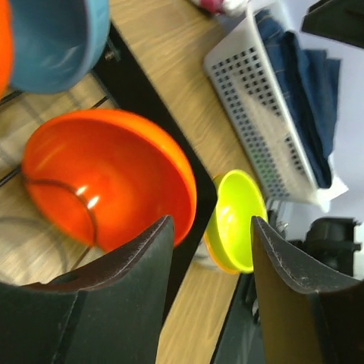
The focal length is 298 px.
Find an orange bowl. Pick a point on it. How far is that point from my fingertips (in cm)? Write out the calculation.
Where the fingertips would meet: pixel (211, 223), depth ~ 14.9 cm
Orange bowl: pixel (109, 177), depth ~ 20.8 cm
Ahead = object depth - fingertip depth = 20.8 - 14.9 = 5.9 cm
Right of the fingertips ~ -7.4 cm
Down from the fingertips ~ -2.4 cm
Distance = sqrt(ahead**2 + right**2 + down**2) = sqrt(5.9**2 + (-7.4)**2 + (-2.4)**2) = 9.8 cm
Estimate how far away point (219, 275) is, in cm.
38.7
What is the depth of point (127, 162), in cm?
19.4
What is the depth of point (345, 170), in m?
0.706
